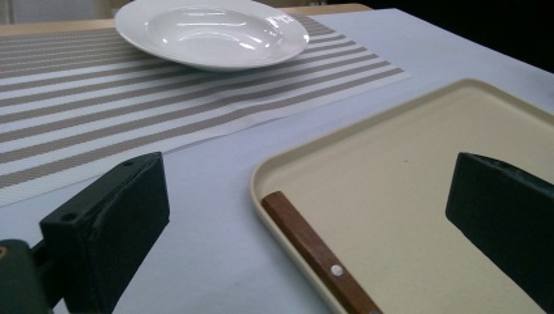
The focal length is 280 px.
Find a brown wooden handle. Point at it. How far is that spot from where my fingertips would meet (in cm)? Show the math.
Where the fingertips would meet: pixel (302, 162), depth ≈ 11.2 cm
Brown wooden handle: pixel (314, 251), depth ≈ 15.7 cm
Ahead = object depth - fingertip depth = 15.7 - 11.2 = 4.5 cm
Right of the fingertips ≈ 1.1 cm
Down from the fingertips ≈ 5.0 cm
Total distance = sqrt(ahead^2 + right^2 + down^2) = sqrt(4.5^2 + 1.1^2 + 5.0^2) = 6.8 cm
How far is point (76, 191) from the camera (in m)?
0.178
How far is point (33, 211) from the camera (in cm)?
16.5
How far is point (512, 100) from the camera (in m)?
0.355
